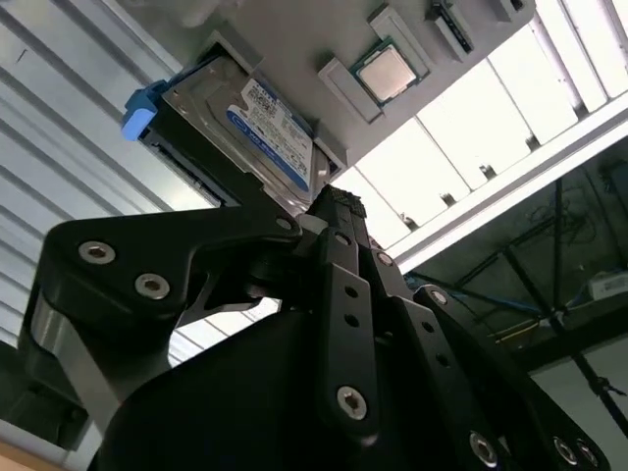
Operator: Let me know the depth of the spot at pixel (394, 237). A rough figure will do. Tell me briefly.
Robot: Close to 37 cm.
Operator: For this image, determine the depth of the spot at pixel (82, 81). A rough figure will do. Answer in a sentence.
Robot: The spot at pixel (82, 81) sits about 30 cm away.
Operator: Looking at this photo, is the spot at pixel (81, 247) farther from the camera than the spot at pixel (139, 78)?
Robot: no
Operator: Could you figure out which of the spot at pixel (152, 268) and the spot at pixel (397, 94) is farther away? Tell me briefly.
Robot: The spot at pixel (397, 94), by depth.
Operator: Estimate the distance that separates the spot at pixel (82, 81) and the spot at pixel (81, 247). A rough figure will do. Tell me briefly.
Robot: Roughly 29 cm in a straight line.
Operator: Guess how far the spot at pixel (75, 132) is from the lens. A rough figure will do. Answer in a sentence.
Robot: The depth is 32 cm.
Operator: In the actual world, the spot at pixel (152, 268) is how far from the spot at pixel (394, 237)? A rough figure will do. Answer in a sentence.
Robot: I'd say 32 cm.
